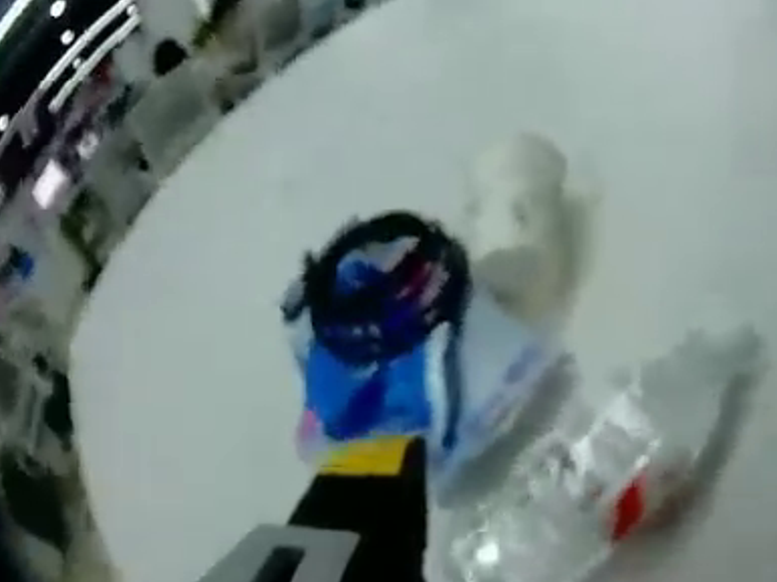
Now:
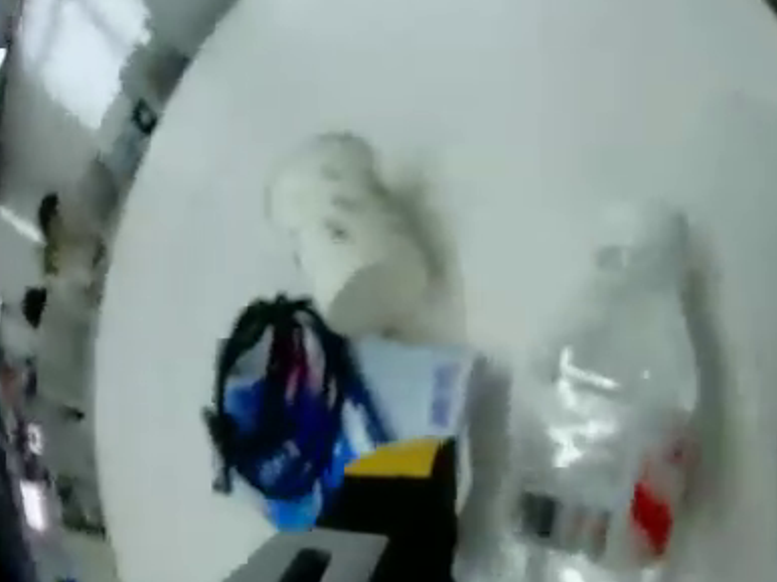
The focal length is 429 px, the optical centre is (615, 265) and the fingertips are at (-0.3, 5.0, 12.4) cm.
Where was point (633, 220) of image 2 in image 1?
[723, 321]
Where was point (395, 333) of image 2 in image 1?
[507, 301]
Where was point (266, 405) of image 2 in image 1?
[371, 289]
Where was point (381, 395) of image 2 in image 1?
[470, 338]
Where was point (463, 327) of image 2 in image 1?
[565, 327]
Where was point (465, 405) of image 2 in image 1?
[539, 378]
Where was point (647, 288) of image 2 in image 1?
[705, 374]
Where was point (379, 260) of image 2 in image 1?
[538, 250]
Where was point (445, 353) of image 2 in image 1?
[538, 337]
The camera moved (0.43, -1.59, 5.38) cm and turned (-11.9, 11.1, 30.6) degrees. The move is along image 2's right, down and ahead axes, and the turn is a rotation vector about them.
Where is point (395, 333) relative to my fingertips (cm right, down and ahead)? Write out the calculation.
Match in image 1: (507, 301)
Lens distortion: too large to triangulate
Estimated depth ≈ 18.9 cm
Right of the camera ≈ -10.8 cm
Down from the camera ≈ 3.3 cm
Offset = (right, down, depth) - fingertips = (-10.8, 3.3, 18.9) - (-0.3, 5.0, 12.4) = (-10.5, -1.7, 6.5) cm
Between the fingers? no
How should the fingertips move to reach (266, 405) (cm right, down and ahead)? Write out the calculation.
Match in image 1: (371, 289)
Lens distortion: too large to triangulate
Estimated depth ≈ 14.8 cm
Right of the camera ≈ -16.9 cm
Down from the camera ≈ 6.8 cm
Offset = (right, down, depth) - fingertips = (-16.9, 6.8, 14.8) - (-0.3, 5.0, 12.4) = (-16.6, 1.8, 2.4) cm
Between the fingers? no
